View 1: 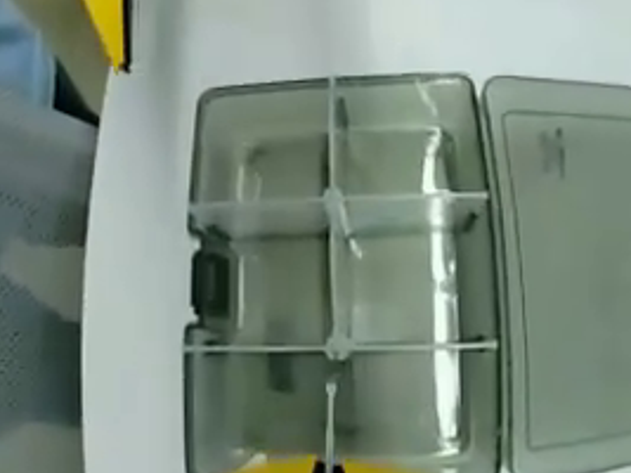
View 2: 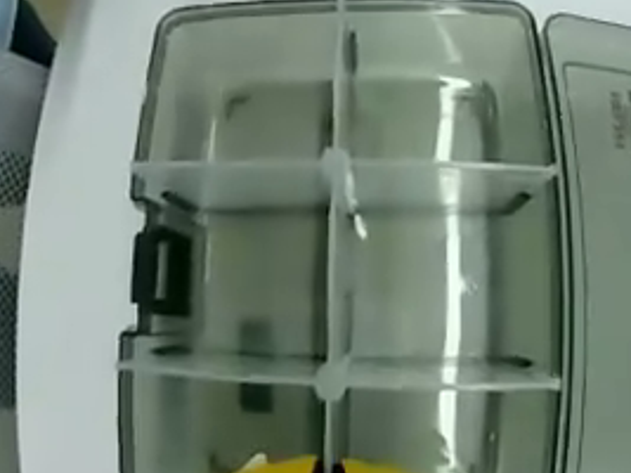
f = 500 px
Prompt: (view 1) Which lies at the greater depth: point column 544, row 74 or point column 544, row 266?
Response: point column 544, row 74

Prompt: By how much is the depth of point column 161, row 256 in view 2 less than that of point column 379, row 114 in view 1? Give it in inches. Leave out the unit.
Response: 3.1

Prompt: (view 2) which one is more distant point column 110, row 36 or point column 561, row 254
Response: point column 110, row 36

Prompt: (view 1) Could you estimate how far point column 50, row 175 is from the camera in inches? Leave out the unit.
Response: 9.9

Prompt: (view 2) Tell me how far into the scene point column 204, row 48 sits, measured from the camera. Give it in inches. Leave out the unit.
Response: 6.0

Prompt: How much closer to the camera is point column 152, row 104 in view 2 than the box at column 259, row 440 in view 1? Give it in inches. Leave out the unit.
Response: 2.8

